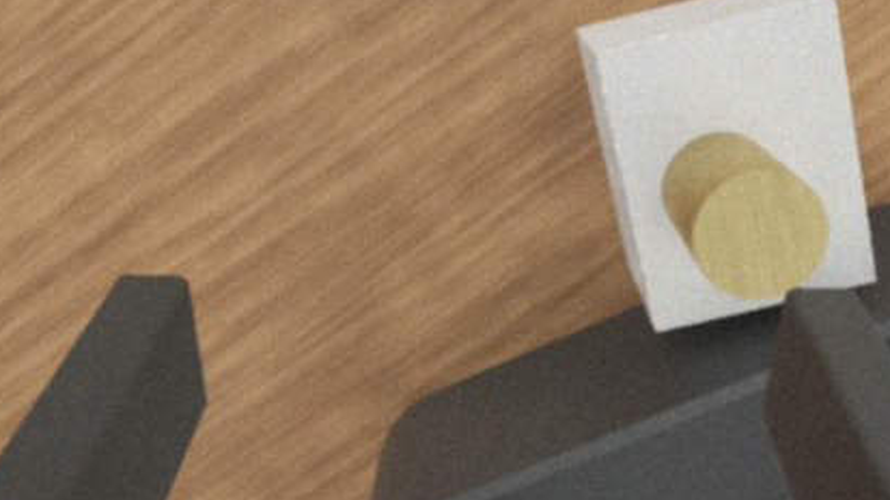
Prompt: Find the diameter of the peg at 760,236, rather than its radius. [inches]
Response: about 1.4 inches

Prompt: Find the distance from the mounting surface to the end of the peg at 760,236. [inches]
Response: about 1.8 inches

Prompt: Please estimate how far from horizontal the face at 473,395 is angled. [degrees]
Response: about 90°

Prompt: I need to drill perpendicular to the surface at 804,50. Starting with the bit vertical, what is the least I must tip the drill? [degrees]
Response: about 0°

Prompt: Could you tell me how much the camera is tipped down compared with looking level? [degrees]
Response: about 70°

